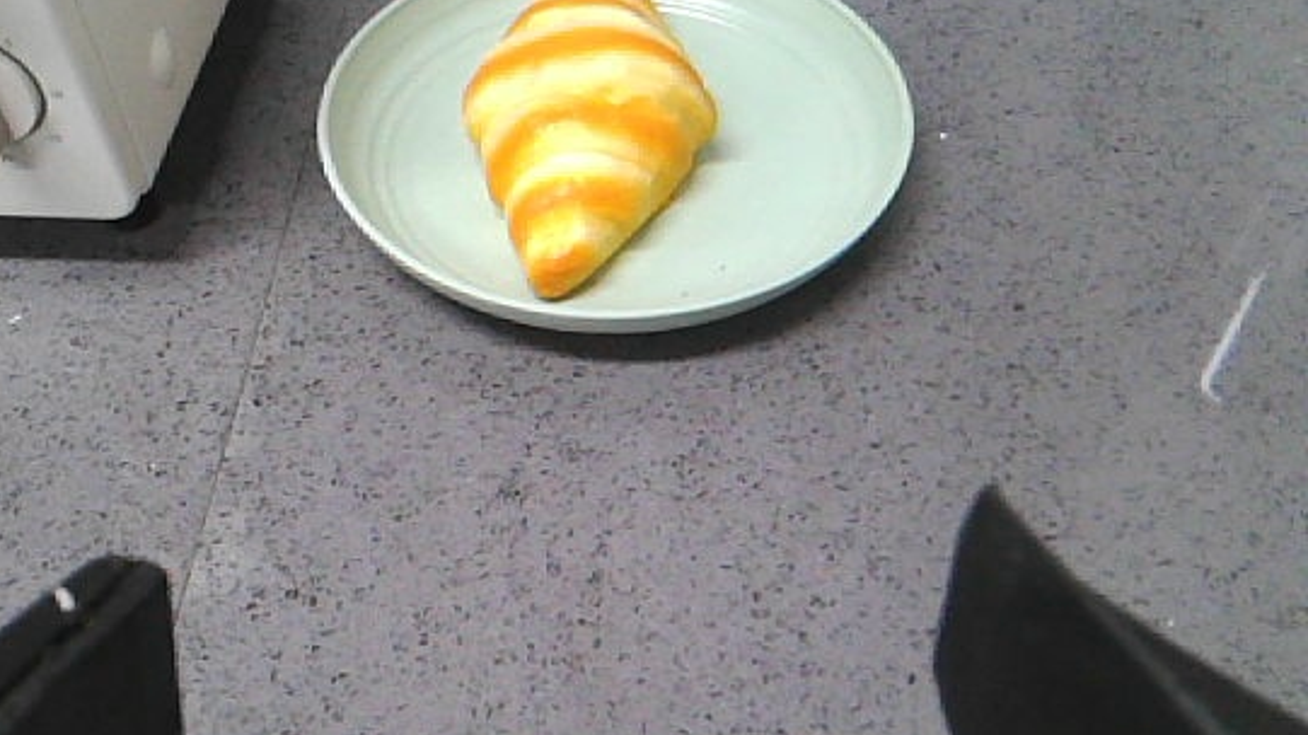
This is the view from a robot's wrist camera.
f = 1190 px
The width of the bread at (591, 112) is 2.9 inches.
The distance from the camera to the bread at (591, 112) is 14.6 inches.
